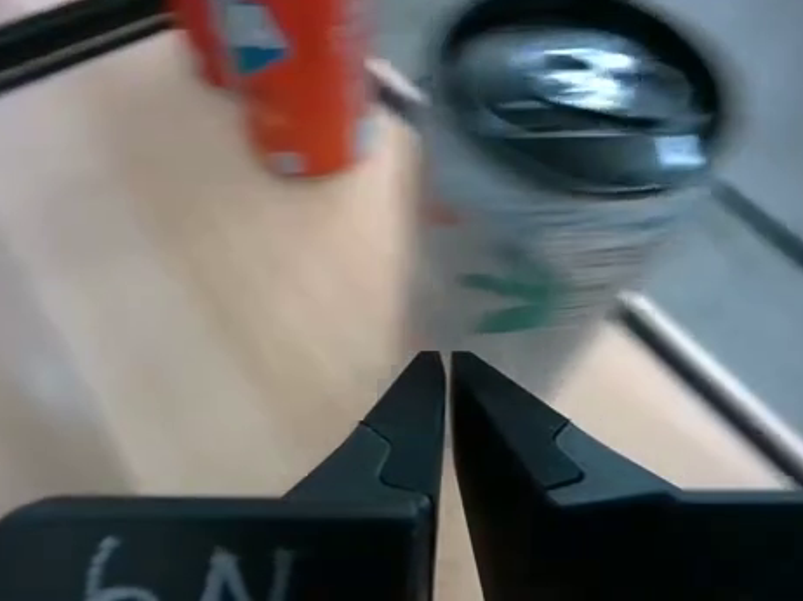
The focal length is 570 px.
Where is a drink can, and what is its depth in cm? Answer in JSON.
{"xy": [294, 18], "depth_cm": 20.5}
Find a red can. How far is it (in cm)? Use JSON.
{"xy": [193, 11], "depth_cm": 27.2}
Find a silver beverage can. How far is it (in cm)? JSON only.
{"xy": [572, 115], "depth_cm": 11.0}
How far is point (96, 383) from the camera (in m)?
0.226
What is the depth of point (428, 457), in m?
0.065
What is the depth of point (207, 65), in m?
0.301
